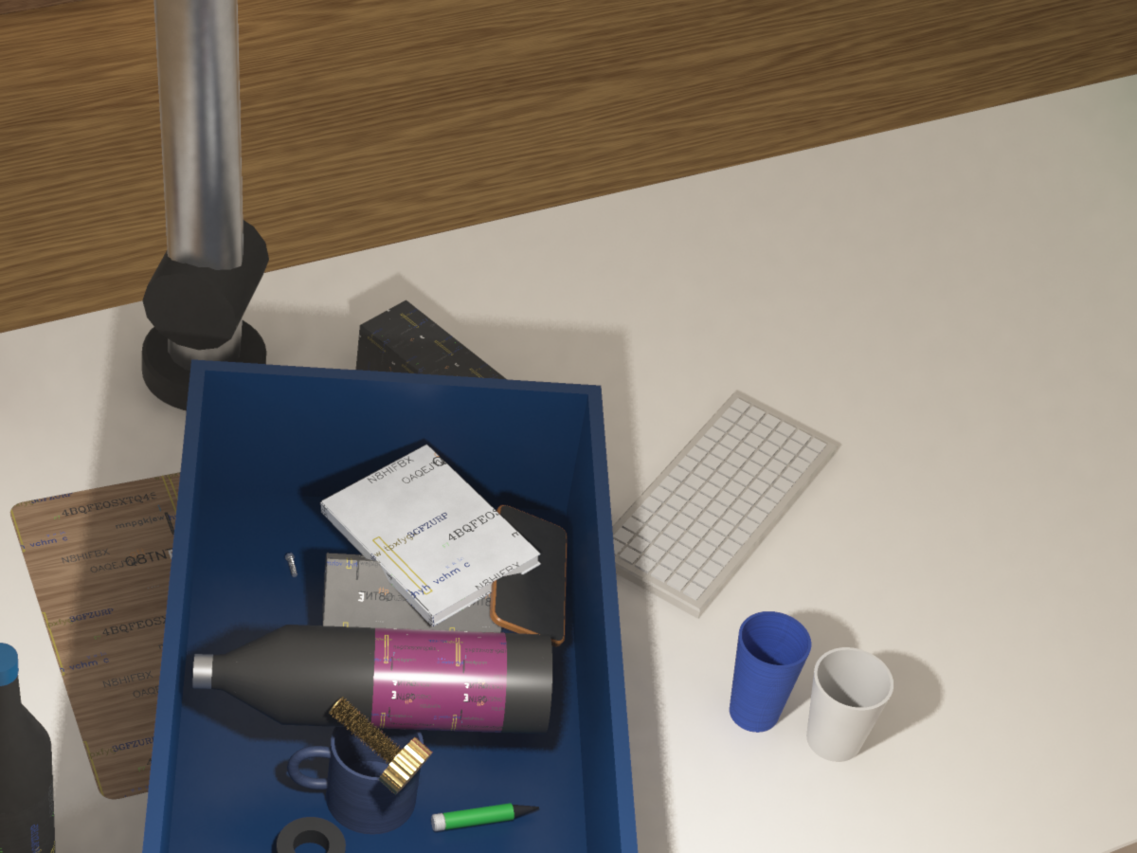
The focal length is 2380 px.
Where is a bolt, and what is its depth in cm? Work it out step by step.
Pixel: (397, 758)
Edge pixels: (336, 704), (414, 774)
Size in the image = √((414 - 336)² + (774 - 704)²) = 105 px
True size ≈ 9.2 cm
Depth = focal length · true size / size in the image = 2380 · 9.2 / 105 = 208.5 cm
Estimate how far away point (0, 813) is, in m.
1.922
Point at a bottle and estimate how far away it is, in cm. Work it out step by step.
Pixel: (390, 678)
Edge pixels: (193, 671), (552, 684)
Size in the image = √((552 - 193)² + (684 - 671)²) = 359 px
True size ≈ 31.3 cm
Depth = focal length · true size / size in the image = 2380 · 31.3 / 359 = 207.5 cm
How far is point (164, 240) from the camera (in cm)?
376.9
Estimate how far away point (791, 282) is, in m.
2.765
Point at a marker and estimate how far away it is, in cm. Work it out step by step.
Pixel: (478, 816)
Edge pixels: (432, 823), (538, 807)
Size in the image = √((538 - 432)² + (823 - 807)²) = 107 px
True size ≈ 9.9 cm
Depth = focal length · true size / size in the image = 2380 · 9.9 / 107 = 220.2 cm
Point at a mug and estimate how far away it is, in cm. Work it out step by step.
Pixel: (359, 782)
Edge pixels: (298, 751), (412, 813)
Size in the image = √((412 - 298)² + (813 - 751)²) = 130 px
True size ≈ 11.9 cm
Depth = focal length · true size / size in the image = 2380 · 11.9 / 130 = 217.9 cm
